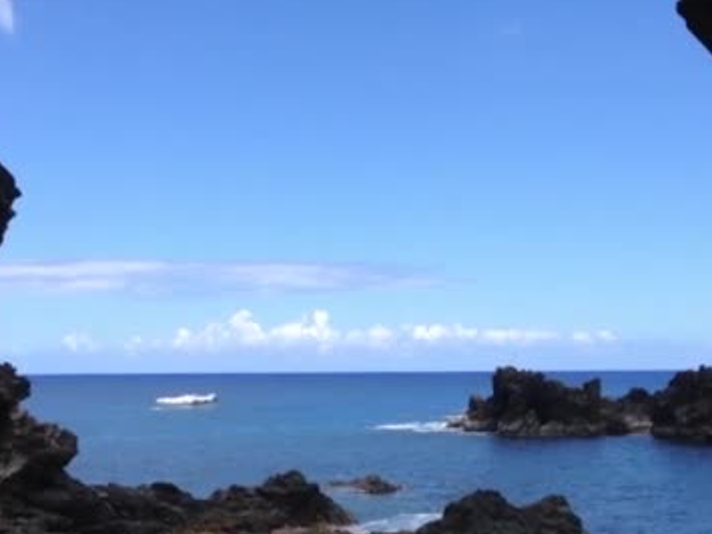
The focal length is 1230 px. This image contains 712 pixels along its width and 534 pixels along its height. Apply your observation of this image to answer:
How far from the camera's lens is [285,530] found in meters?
63.2

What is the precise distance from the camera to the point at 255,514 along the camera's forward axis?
214ft

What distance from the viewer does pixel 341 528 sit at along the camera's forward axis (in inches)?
2559

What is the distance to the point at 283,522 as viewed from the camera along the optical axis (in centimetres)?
6546

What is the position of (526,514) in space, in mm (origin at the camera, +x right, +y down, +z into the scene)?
(7729, 11230, 55405)

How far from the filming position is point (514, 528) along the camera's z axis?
52.4 m

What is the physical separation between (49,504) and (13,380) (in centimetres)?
1155

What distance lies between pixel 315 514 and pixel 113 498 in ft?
36.4

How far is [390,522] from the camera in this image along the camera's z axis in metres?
68.1

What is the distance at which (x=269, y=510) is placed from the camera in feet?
218

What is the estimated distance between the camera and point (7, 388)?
46.3 m

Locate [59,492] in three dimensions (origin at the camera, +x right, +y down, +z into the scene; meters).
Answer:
(-13.91, 10.58, 57.46)

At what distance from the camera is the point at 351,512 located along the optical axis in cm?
7279

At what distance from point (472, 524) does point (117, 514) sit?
19685mm

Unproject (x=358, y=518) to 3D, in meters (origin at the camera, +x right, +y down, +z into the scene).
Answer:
(0.11, 14.48, 70.35)

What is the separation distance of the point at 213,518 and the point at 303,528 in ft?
15.8

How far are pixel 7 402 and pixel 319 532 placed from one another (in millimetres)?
21054
